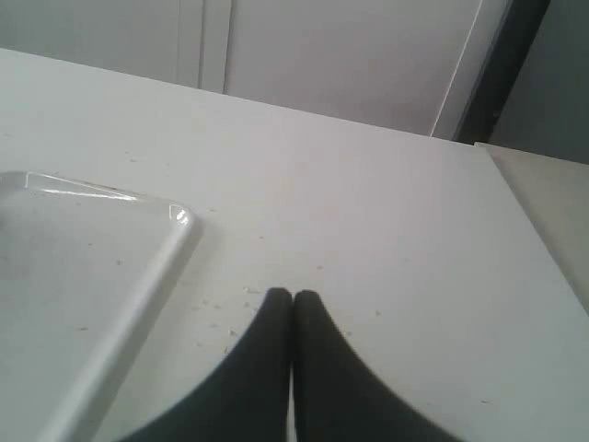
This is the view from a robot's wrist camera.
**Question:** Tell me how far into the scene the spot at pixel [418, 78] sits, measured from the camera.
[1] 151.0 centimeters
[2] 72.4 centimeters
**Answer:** 2

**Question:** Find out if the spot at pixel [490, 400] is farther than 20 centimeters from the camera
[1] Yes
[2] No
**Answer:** 1

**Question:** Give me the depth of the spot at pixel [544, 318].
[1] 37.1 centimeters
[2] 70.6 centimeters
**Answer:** 1

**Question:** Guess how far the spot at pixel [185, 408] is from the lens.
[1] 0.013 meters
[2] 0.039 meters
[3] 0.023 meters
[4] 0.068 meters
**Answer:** 4

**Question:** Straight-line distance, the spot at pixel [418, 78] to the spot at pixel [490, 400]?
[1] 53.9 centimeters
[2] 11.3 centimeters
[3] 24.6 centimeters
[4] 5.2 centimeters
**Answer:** 1

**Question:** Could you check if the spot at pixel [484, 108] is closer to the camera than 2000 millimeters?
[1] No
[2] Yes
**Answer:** 2

